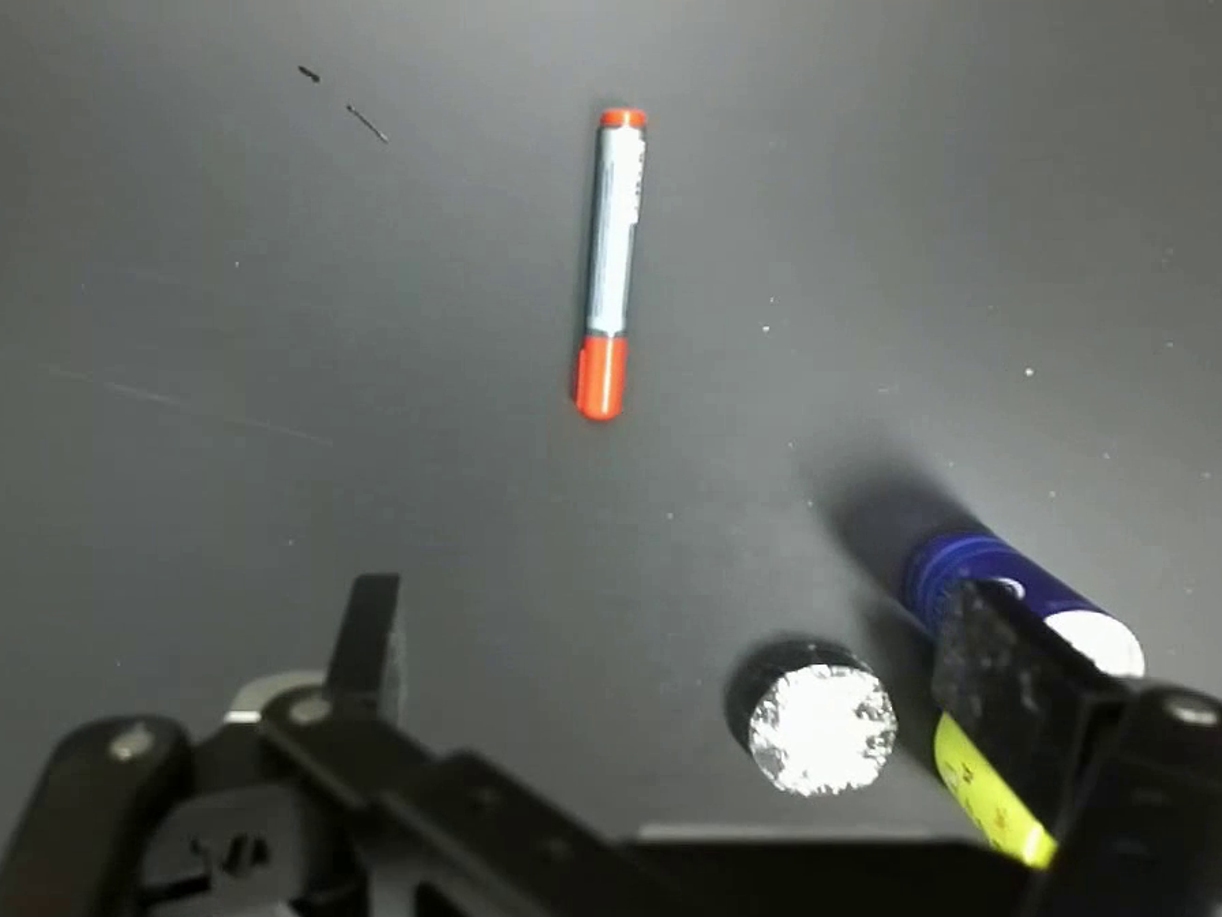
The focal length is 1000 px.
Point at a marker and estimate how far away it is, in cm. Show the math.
Position in the image: (622, 120)
Endpoints: (596, 419), (625, 108)
Span in pixels = √((625 - 596)² + (419 - 108)²) = 312 px
True span ≈ 13.3 cm
Depth = focal length · true span / span in pixels = 1000 · 13.3 / 312 = 42.6 cm
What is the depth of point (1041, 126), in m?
0.429
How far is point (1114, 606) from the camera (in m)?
0.489
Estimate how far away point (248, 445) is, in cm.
47.8
